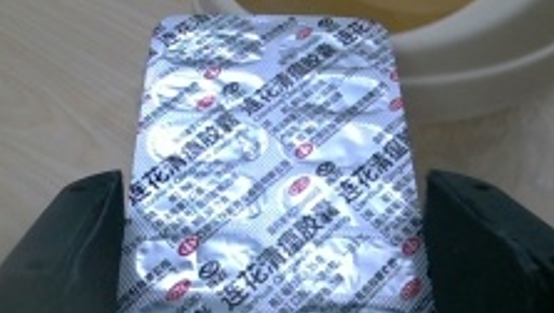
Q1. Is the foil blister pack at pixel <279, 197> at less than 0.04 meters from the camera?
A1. no

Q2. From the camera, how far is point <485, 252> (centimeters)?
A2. Close to 7.8 centimeters.

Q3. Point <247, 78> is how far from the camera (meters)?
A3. 0.105 meters, roughly.

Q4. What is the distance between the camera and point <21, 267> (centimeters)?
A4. About 6.5 centimeters.

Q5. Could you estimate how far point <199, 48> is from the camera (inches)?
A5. The depth is 4.4 inches.

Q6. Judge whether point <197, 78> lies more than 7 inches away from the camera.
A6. no

